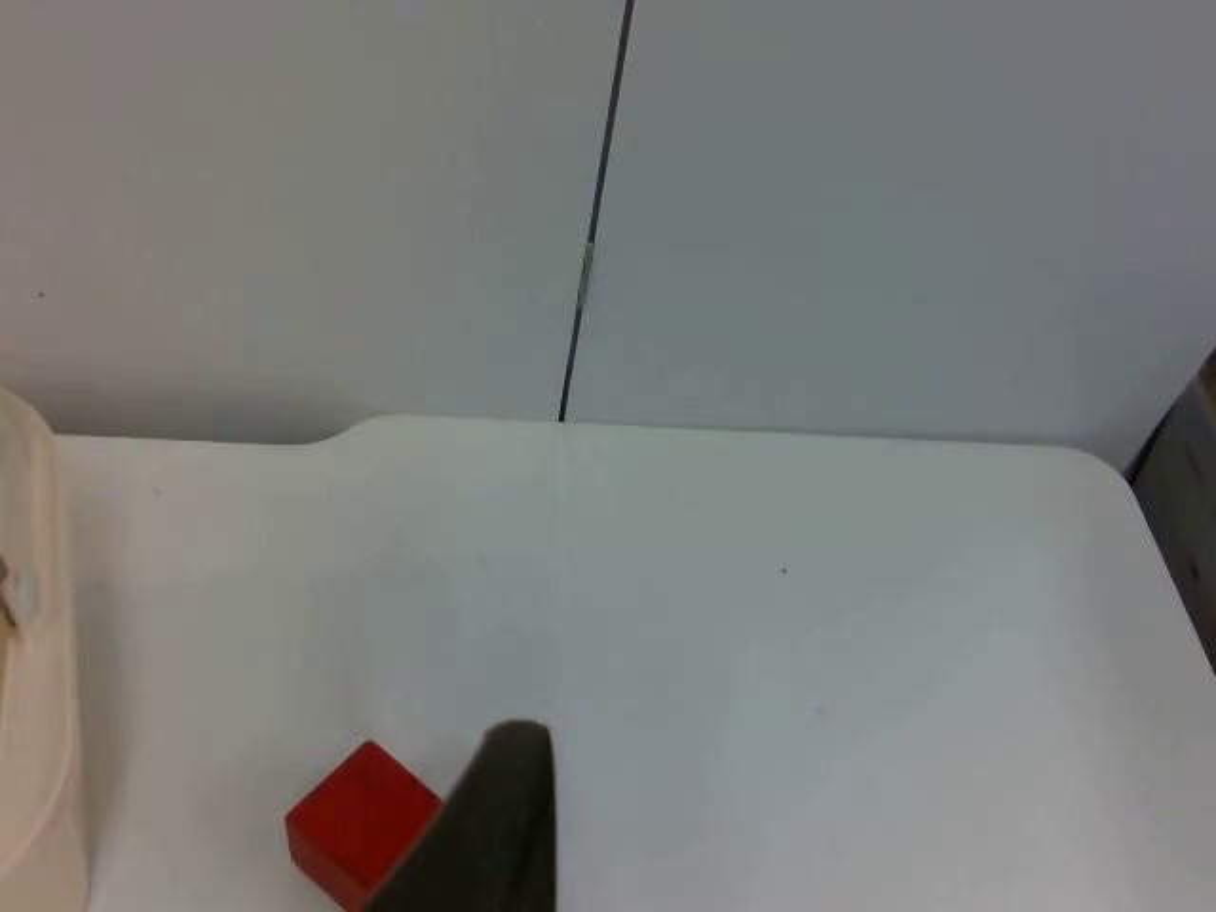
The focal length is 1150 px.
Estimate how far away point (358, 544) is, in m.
0.649
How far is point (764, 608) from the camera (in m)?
0.659
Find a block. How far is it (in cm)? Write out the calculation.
Position in the image: (363, 819)
Endpoints: (310, 877), (403, 767)
Apparent span = √((403 − 310)² + (877 − 767)²) = 144 px
Real span ≈ 6.2 cm
Depth = focal length × real span / apparent span = 1150 × 6.2 / 144 = 49.5 cm
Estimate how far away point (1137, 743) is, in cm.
63.4
